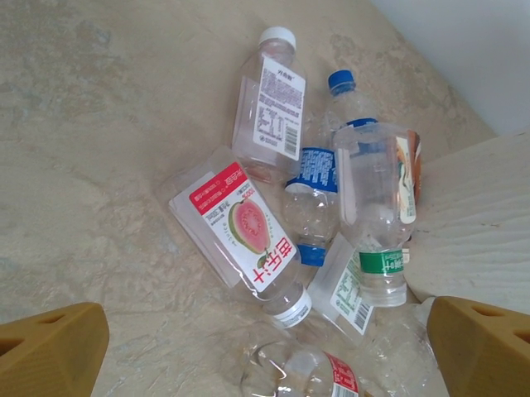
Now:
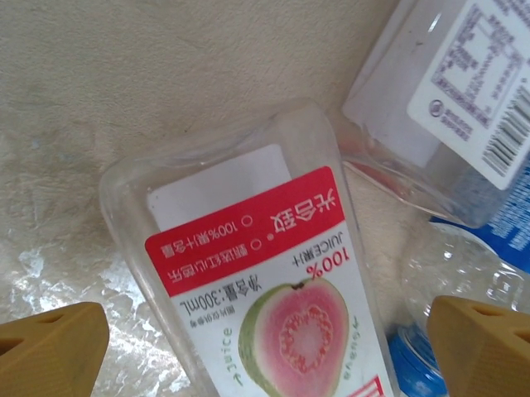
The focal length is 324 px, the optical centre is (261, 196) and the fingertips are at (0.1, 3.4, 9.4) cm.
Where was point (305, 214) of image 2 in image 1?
[234, 177]
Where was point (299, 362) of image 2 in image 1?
[252, 231]
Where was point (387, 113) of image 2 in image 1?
[247, 144]
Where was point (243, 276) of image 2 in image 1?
[222, 202]
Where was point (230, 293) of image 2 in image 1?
[220, 209]
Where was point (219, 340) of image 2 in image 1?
[222, 228]
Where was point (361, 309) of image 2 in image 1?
[266, 209]
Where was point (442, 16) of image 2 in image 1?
[252, 111]
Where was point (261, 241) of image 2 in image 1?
[224, 188]
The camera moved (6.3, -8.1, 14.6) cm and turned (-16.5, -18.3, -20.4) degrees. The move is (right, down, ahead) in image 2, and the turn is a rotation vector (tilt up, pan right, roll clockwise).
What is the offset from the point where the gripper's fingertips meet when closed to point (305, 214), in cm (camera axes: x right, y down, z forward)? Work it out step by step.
In image 1: (234, 177)
Lens distortion: small
Without the rotation = (234, 177) rotated by (16.5, 18.3, 20.4) degrees = (366, 89)
Shift in y = 89 − 214 = -125 px
Pixels from centre = 89 − 196 = -107 px
Depth = (focal length × move down − pixels from centre × move ahead) ÷ shift = (324 × (-8.1) − (-107) × 14.6) ÷ (-125) = (-2624.4 − (-1562.2)) ÷ (-125) = -1062.2 ÷ (-125) = 8.5 cm
Right of the camera = (x − centre x) × depth ÷ focal length = (305 − 261) × 8.5 ÷ 324 = 1.2 cm
Down from the camera = (y − centre y) × depth ÷ focal length = (214 − 196) × 8.5 ÷ 324 = 0.5 cm
Offset = (right, down, depth) − fingertips = (1.2, 0.5, 8.5) − (0.1, 3.4, 9.4) = (1.1, -2.9, -0.9) cm
Would closing now pinch that exact spot? no
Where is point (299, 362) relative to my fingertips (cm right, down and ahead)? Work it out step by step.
In image 1: (252, 231)
Lens distortion: small
Without the rotation = (252, 231) rotated by (16.5, 18.3, 20.4) degrees = (362, 151)
Shift in y = 151 − 362 = -211 px
Pixels from centre = 151 − 196 = -45 px
Depth = (focal length × move down − pixels from centre × move ahead) ÷ shift = (324 × (-8.1) − (-45) × 14.6) ÷ (-211) = (-2624.4 − (-657)) ÷ (-211) = -1967.4 ÷ (-211) = 9.3 cm
Right of the camera = (x − centre x) × depth ÷ focal length = (299 − 261) × 9.3 ÷ 324 = 1.1 cm
Down from the camera = (y − centre y) × depth ÷ focal length = (362 − 196) × 9.3 ÷ 324 = 4.8 cm
Offset = (right, down, depth) − fingertips = (1.1, 4.8, 9.3) − (0.1, 3.4, 9.4) = (1.0, 1.4, -0.1) cm
Would closing now pinch that exact spot? maybe
